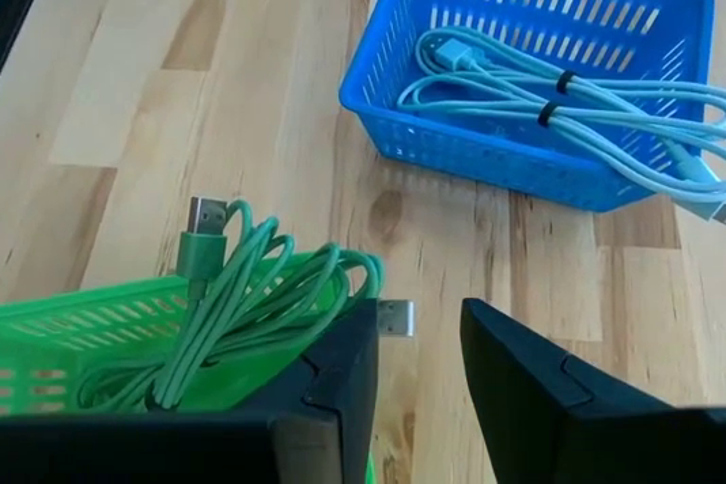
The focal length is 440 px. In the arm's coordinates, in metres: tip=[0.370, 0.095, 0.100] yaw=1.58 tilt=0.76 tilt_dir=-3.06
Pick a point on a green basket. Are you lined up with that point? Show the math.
Green basket: at (64, 350)
Going straight down, the gripper lands at: (421, 368)
Gap right in the image ≈ -0.163 m
Gap up in the image ≈ 0.005 m
Image right, in the arm's axes = (cos(yaw), sin(yaw)) = (cos(1.58), sin(1.58)) = (-0.009, 1.000)
Image up, in the arm's axes = (-sin(yaw), cos(yaw)) = (-1.000, -0.009)
Move = gap right · image right + gap up · image up = -0.163 · (-0.009, 1.000) + 0.005 · (-1.000, -0.009) = (-0.004, -0.163) m
Goal = tip + move = (0.370, 0.095) + (-0.004, -0.163) = (0.366, -0.068) m
Length of the move = √((-0.004)² + (-0.163)²) = 0.163 m
Lined up (within 0.02 m)? 0.163 ≥ 0.02, so no
